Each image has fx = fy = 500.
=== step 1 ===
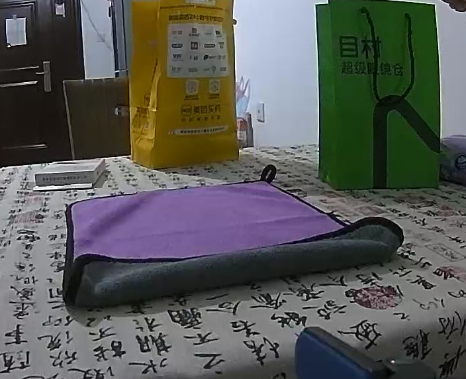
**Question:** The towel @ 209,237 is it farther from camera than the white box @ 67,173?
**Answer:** No.

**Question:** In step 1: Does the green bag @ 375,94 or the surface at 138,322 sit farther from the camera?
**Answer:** green bag @ 375,94

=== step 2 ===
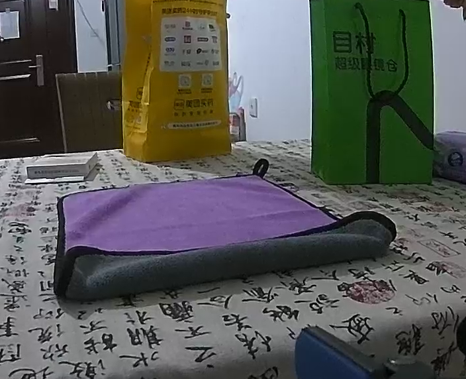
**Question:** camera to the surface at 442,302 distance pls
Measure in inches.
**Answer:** 13.5

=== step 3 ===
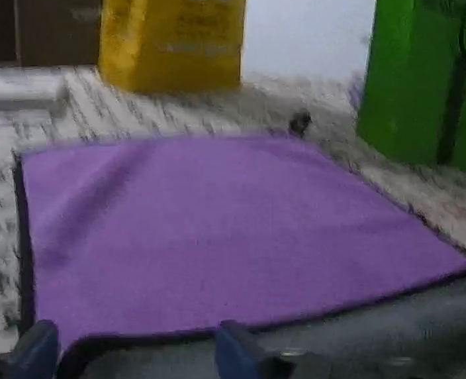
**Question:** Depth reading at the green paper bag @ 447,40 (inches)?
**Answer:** 18.7

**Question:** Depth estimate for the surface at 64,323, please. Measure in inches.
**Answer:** 8.2

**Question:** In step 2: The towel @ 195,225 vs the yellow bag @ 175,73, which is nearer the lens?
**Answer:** towel

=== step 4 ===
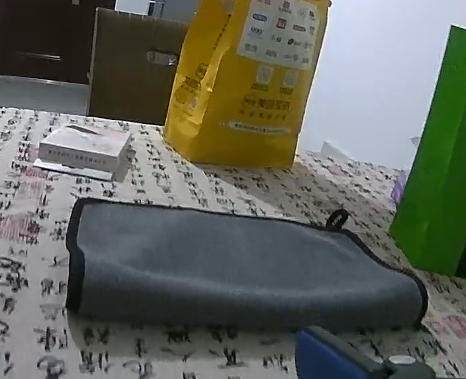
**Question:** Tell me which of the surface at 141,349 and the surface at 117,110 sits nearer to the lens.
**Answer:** surface at 141,349

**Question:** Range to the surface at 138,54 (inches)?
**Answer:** 52.5

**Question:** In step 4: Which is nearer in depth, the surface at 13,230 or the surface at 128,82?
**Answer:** surface at 13,230

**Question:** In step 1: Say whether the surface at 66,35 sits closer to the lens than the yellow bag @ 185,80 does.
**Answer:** No.

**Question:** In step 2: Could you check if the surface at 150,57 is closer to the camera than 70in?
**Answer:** Yes.

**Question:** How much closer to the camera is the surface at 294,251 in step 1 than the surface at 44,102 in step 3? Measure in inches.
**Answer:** 3.7

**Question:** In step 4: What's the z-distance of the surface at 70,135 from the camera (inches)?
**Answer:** 23.9

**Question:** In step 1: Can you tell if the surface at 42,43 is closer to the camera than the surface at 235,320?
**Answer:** No.

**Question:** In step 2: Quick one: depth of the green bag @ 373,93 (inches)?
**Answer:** 27.0

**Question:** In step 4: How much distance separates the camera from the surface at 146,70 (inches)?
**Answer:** 53.2

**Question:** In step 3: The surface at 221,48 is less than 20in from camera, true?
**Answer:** No.

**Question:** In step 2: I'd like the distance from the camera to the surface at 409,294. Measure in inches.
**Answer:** 14.1

